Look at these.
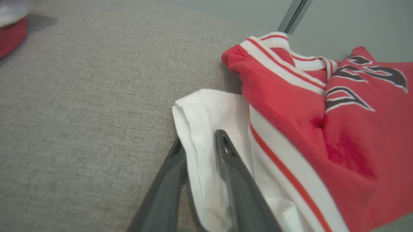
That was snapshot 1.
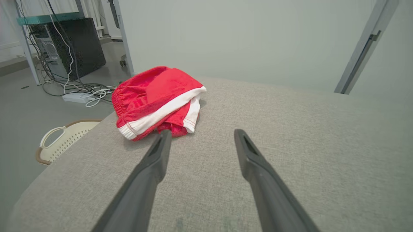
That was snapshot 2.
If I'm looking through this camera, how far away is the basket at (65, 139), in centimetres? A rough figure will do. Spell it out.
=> sixty-two centimetres
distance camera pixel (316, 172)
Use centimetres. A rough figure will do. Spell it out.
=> nineteen centimetres
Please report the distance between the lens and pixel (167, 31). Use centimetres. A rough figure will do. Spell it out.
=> sixty-eight centimetres
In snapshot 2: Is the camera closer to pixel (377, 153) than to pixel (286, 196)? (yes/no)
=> no
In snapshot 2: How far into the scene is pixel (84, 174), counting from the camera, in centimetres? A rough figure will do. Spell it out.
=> twenty centimetres
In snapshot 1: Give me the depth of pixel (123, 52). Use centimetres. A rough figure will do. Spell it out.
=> fourteen centimetres
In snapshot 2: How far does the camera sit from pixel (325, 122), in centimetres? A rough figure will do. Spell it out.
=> twenty-seven centimetres
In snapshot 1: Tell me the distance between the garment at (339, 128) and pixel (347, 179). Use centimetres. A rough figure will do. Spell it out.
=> three centimetres
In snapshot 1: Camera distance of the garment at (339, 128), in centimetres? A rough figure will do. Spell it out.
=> ten centimetres
